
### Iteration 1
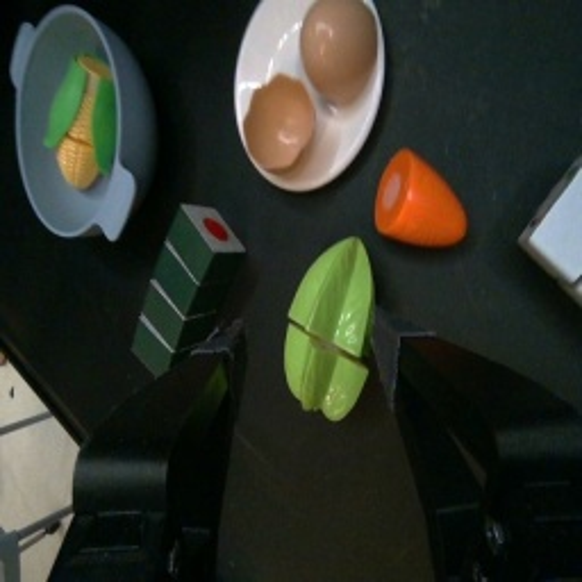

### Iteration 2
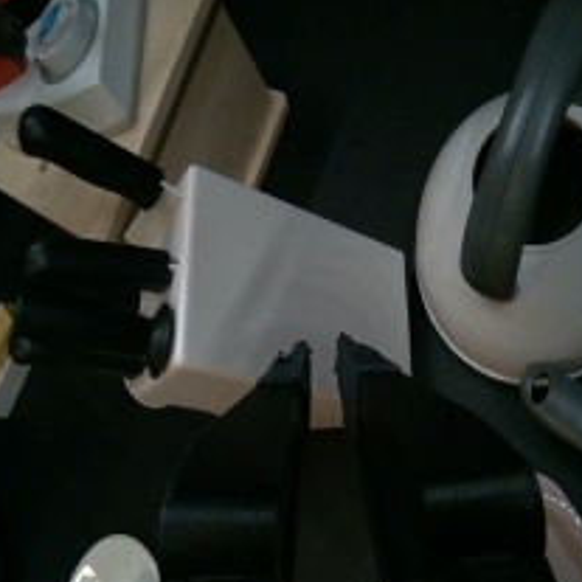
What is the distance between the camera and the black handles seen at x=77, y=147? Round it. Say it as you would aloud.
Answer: eighteen centimetres
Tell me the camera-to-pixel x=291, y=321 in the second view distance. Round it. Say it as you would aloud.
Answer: twenty-one centimetres
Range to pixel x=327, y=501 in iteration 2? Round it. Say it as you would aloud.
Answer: twenty-seven centimetres
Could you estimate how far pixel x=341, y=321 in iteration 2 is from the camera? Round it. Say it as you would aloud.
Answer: twenty-three centimetres
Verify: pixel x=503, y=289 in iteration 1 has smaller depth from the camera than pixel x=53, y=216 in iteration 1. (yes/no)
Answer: yes
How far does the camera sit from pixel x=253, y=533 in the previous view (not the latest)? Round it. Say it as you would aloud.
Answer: twenty-eight centimetres
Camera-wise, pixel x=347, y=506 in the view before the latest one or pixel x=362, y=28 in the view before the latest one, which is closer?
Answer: pixel x=362, y=28 in the view before the latest one
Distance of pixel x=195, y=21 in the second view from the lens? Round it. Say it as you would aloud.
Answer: twenty-seven centimetres
